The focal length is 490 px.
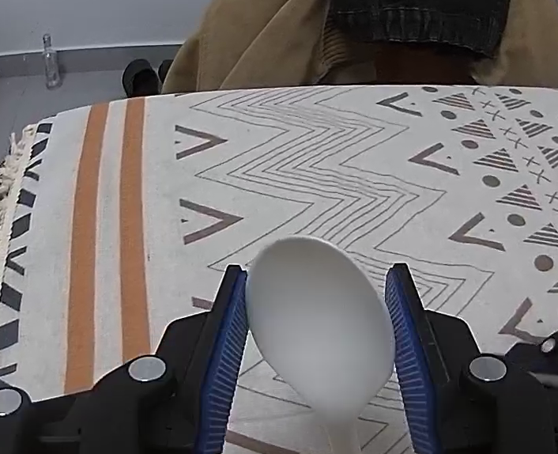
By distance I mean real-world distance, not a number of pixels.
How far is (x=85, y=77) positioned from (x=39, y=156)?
1.441m

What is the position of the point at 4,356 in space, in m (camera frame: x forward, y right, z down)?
(0.244, -0.159, 0.080)

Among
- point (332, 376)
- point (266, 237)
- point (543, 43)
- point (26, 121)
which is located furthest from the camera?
point (26, 121)

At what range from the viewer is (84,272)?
29.4 centimetres

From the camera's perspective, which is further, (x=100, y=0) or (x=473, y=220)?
(x=100, y=0)

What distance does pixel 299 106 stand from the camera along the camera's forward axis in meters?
0.435

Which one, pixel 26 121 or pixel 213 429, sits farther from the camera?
pixel 26 121

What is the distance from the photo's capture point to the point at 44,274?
11.31 inches

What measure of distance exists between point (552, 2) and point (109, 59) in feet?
4.910

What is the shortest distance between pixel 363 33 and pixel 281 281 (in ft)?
1.482

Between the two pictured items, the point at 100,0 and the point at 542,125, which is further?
the point at 100,0

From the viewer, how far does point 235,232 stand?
33.4cm

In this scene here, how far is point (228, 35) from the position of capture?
1.689ft

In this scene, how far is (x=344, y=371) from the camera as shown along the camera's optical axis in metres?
0.117

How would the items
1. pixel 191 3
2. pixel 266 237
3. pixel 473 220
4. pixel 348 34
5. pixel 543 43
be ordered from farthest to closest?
pixel 191 3
pixel 543 43
pixel 348 34
pixel 473 220
pixel 266 237

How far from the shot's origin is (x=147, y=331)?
274mm

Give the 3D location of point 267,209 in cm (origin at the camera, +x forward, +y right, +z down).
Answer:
(35.1, -0.8, -1.2)

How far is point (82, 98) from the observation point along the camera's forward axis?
1.542 m

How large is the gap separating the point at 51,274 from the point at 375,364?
24.2 cm

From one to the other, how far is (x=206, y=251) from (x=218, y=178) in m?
0.071

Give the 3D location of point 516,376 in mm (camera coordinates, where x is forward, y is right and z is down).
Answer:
(75, 41, 28)

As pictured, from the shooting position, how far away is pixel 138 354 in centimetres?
26.2

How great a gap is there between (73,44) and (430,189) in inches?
61.59
